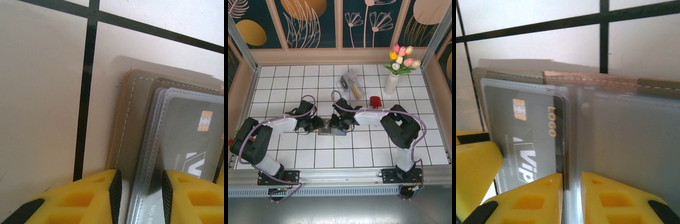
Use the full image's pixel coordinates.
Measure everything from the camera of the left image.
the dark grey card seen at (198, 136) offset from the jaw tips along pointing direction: 1.6 cm
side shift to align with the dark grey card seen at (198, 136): 3.0 cm right
